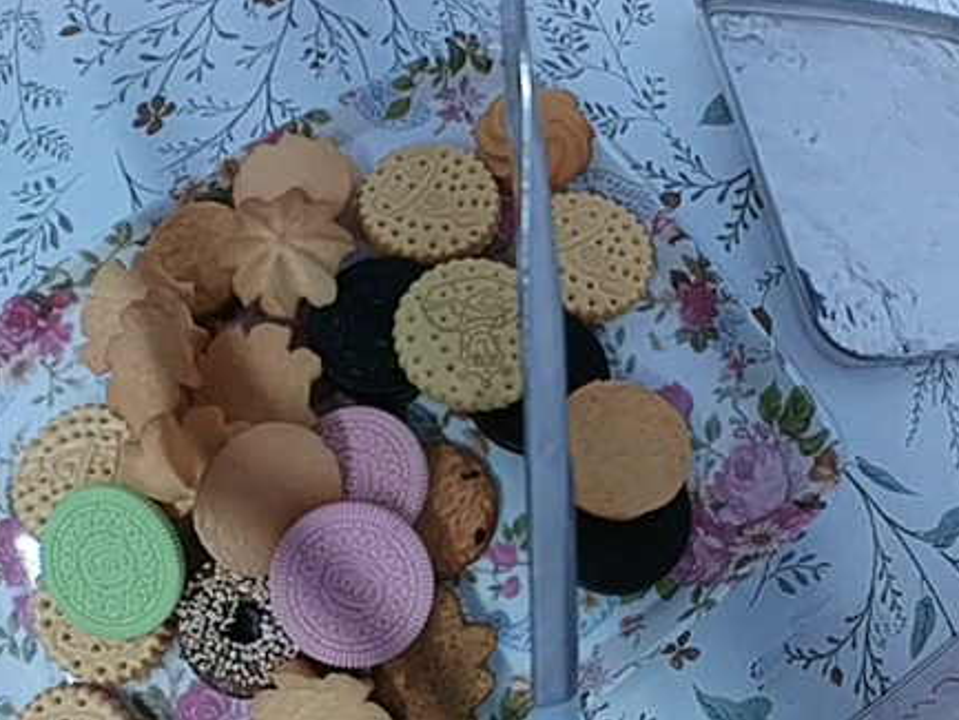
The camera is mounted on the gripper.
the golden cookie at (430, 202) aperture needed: 5 centimeters
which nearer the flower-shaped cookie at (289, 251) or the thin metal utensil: The thin metal utensil
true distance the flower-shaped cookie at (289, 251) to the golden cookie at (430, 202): 5 centimeters
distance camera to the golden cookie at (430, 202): 23 centimeters
